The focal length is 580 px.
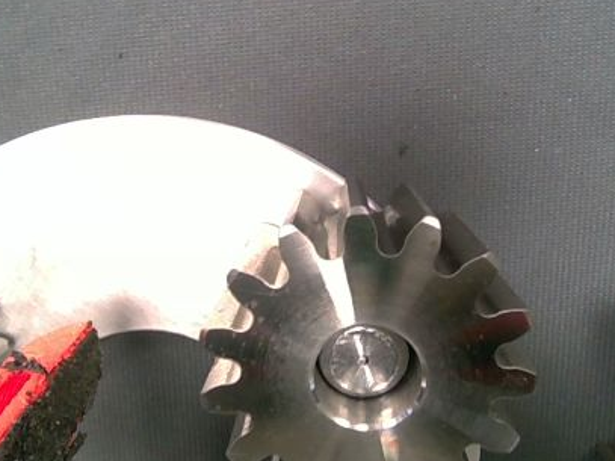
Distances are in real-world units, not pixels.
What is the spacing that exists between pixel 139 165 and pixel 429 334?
63 millimetres

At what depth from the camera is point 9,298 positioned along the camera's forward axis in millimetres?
119

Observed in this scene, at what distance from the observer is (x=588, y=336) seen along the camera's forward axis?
12.4 cm

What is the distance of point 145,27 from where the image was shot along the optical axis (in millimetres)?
109

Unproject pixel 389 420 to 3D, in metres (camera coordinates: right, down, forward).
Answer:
(0.012, 0.028, 0.088)

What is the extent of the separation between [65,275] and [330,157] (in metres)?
0.058

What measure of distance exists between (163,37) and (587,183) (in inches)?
3.51

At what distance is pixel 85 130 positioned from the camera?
111 mm

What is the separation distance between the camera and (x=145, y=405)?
0.132 metres

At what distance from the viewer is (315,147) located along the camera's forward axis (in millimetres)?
114

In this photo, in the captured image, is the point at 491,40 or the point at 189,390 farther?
the point at 189,390

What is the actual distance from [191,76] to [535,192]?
0.073 m

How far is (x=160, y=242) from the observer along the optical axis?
0.115 meters

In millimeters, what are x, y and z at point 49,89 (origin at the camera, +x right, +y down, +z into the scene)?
(-51, -28, 113)

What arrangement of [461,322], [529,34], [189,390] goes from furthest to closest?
1. [189,390]
2. [529,34]
3. [461,322]

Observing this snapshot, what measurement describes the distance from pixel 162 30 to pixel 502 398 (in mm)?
88

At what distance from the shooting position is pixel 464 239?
0.291ft

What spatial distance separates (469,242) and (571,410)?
0.216ft

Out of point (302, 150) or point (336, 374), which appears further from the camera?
point (302, 150)

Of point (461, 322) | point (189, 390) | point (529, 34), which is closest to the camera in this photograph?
point (461, 322)

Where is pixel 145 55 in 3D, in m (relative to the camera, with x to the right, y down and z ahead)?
(-0.031, -0.034, 0.111)

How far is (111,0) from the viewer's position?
0.108 metres

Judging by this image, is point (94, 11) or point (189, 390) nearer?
point (94, 11)
